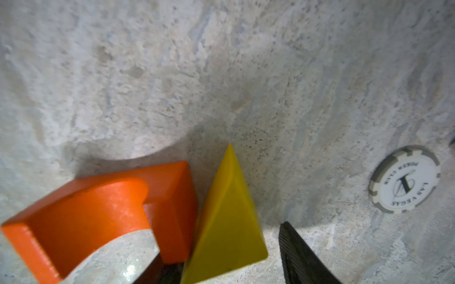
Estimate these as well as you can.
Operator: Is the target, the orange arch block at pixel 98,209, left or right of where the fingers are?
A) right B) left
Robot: B) left
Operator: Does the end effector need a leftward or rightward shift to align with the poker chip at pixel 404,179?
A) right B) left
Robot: A) right
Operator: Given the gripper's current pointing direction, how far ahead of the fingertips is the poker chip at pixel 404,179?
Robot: 12 mm
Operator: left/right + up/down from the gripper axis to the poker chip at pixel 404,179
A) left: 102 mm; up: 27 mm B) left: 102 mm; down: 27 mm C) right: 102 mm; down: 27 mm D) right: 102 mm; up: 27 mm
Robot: D) right: 102 mm; up: 27 mm
